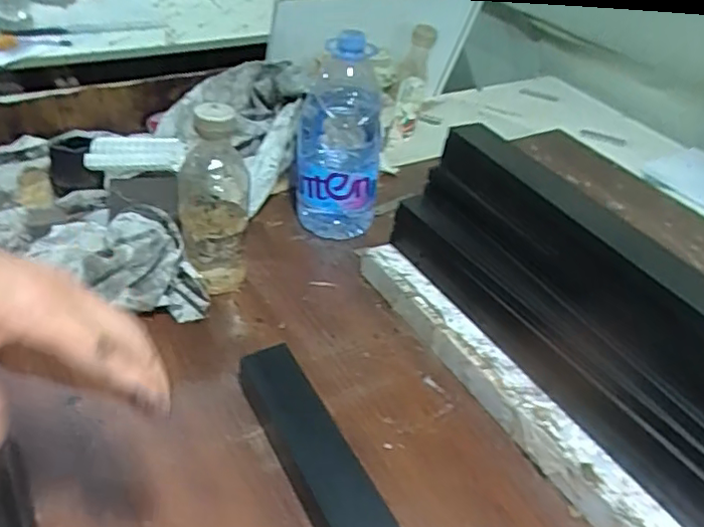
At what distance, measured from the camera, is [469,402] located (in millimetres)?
580

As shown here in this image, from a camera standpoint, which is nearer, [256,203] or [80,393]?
[80,393]

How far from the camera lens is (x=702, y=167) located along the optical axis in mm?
993

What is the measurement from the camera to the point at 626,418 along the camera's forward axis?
49.0 centimetres

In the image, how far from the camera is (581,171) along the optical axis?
0.92 meters

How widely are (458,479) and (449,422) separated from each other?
0.195 ft

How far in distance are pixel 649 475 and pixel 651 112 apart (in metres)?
0.79

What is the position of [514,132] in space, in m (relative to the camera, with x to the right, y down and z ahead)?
(0.290, -0.234, 1.060)

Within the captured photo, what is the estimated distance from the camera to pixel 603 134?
3.372 ft

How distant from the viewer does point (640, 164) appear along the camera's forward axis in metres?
1.02

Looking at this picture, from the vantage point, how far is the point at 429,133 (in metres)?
1.00

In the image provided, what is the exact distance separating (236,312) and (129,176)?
0.833 feet

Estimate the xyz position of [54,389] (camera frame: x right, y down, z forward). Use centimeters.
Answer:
(-27.9, 11.8, 55.7)

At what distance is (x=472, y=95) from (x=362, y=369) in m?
0.66

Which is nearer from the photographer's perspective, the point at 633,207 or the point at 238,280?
the point at 238,280

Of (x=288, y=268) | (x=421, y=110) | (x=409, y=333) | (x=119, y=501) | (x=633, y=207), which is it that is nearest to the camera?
(x=119, y=501)

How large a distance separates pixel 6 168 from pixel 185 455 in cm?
53.9

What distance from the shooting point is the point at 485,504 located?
19.89 inches

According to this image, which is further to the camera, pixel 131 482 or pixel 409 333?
pixel 409 333

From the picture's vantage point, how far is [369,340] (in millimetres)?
633

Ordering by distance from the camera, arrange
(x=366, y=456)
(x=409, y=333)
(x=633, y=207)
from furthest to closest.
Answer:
(x=633, y=207) > (x=409, y=333) > (x=366, y=456)

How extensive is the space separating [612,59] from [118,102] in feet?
2.90

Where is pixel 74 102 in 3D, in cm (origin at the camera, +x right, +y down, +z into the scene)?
(-39.9, -23.3, 85.4)
